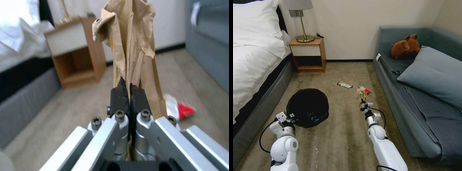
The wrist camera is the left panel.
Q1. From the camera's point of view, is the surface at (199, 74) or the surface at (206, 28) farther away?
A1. surface at (199, 74)

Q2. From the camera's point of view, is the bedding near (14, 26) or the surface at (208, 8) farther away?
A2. bedding near (14, 26)

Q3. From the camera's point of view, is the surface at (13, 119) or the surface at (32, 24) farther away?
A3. surface at (32, 24)

